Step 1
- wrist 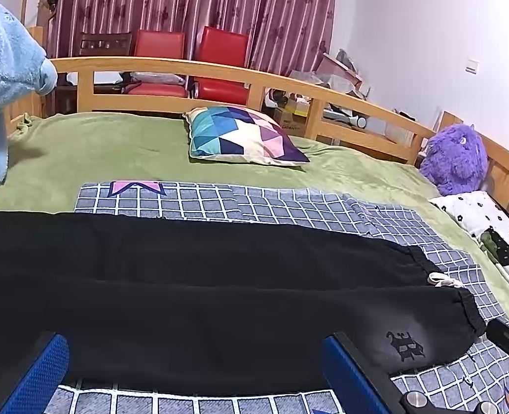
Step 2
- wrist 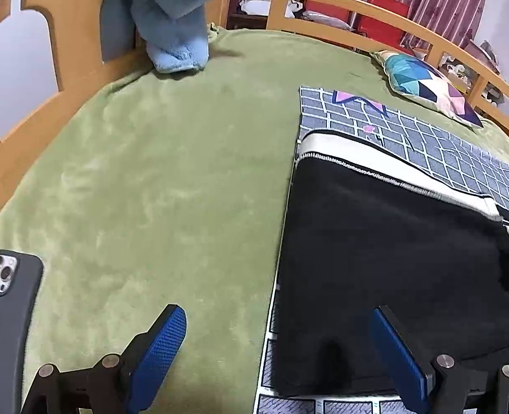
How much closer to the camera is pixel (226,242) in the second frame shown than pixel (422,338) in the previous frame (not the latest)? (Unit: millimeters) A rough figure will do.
190
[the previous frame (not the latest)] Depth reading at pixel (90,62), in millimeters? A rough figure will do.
894
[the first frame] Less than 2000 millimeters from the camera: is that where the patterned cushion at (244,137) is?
Yes
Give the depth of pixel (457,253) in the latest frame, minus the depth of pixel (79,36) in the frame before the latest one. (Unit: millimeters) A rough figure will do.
-1592
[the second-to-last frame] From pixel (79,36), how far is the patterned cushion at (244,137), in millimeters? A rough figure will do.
1902
